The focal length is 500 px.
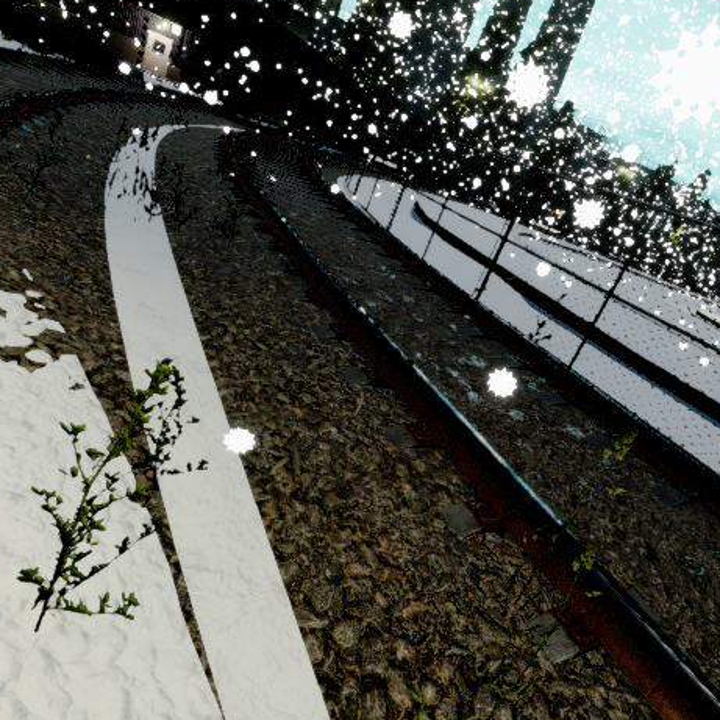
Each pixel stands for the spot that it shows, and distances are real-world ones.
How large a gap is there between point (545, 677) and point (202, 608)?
1.22 meters

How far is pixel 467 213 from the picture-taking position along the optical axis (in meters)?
26.7

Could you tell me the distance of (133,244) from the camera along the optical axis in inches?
180

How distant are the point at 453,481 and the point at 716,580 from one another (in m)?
1.63

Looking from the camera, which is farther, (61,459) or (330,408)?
(330,408)

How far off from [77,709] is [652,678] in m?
1.85

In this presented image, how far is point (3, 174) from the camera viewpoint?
4.62 m

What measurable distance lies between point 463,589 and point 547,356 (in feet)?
10.9

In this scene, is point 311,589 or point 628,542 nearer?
point 311,589

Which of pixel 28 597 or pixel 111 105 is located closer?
pixel 28 597

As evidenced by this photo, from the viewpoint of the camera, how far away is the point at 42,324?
2805 mm

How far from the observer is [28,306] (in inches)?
114

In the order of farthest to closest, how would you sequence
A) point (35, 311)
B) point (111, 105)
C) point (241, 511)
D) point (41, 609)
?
point (111, 105), point (35, 311), point (241, 511), point (41, 609)

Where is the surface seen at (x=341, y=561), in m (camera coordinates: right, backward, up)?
(-0.06, -2.04, -0.81)

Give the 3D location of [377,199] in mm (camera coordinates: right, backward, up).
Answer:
(694, -17369, 5623)

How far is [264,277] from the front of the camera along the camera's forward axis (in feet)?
15.3

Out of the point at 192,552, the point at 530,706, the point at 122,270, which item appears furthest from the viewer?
the point at 122,270

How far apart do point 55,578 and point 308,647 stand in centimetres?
80

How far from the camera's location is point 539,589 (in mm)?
2105

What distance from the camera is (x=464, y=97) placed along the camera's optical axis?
45.5 meters

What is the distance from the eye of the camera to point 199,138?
12.4 metres

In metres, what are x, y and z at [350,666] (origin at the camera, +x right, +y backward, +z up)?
(-0.02, -1.68, -1.01)

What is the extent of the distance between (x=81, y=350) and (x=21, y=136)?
4.66 meters
